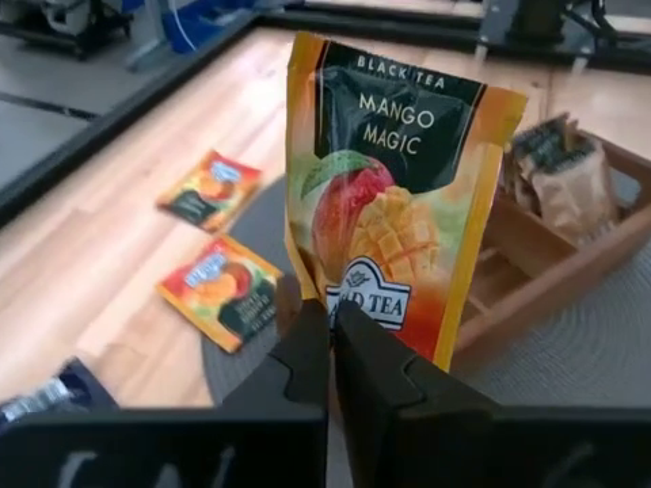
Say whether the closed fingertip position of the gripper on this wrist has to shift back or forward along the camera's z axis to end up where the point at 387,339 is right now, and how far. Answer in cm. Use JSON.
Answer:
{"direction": "back", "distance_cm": 2.7}

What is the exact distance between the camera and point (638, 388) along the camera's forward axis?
0.823ft

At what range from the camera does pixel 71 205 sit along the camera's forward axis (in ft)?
1.169

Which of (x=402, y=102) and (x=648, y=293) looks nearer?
(x=402, y=102)

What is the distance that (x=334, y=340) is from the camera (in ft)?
0.298

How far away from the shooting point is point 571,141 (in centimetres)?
29.5

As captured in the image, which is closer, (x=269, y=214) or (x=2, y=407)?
(x=2, y=407)

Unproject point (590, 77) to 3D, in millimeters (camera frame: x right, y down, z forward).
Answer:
(295, -185, 512)

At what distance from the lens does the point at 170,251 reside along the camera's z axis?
12.59 inches

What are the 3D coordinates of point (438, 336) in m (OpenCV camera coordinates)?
(0.029, 0.024, 0.115)

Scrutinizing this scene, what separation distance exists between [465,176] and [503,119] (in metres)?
0.016

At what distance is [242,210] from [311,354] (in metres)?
0.288

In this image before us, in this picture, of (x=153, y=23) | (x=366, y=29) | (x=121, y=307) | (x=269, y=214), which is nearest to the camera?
(x=121, y=307)

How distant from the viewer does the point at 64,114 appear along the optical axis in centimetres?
209.0

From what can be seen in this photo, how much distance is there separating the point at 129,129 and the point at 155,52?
96.97 inches

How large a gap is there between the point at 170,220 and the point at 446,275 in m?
0.279

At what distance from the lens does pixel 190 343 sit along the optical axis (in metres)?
0.266

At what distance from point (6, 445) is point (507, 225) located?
29.5 cm

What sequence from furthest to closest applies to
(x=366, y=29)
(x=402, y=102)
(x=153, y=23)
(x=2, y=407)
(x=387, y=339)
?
(x=153, y=23)
(x=366, y=29)
(x=2, y=407)
(x=402, y=102)
(x=387, y=339)

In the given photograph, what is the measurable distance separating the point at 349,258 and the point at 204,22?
274.5cm

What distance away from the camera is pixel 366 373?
0.238ft

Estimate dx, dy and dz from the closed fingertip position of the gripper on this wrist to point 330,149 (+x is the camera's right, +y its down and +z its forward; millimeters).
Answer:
(0, -44, 2)

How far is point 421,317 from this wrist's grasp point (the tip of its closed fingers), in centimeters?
2.3

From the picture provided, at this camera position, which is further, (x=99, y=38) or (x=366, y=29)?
(x=99, y=38)

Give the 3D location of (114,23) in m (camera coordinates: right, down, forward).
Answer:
(-1.331, -1.392, 2.666)

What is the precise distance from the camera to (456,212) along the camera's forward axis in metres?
0.112

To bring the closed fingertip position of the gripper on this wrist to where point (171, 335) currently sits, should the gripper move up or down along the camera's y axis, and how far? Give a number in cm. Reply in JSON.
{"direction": "down", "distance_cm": 3.8}
